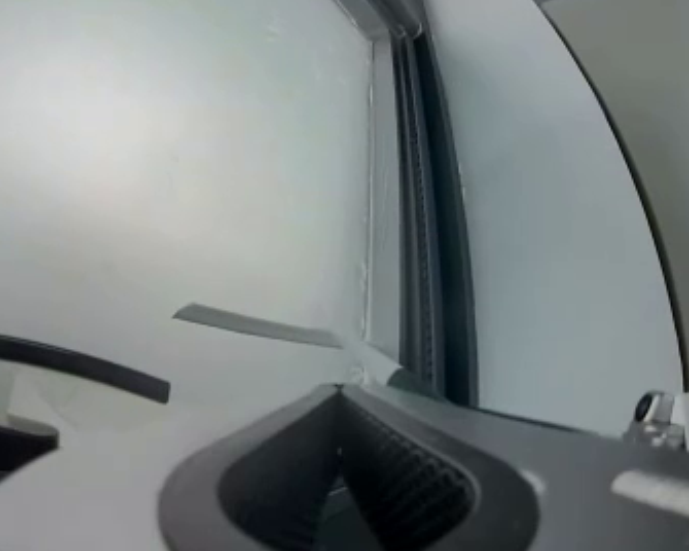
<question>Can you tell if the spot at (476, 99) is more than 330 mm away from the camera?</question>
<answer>Yes</answer>
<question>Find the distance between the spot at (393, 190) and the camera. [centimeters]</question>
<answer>43.7</answer>
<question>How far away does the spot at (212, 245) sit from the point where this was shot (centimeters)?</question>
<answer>24.0</answer>
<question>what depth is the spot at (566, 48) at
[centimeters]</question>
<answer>38.3</answer>
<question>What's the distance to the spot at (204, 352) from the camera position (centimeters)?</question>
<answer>22.0</answer>
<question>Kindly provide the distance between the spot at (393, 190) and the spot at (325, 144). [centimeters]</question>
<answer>11.9</answer>
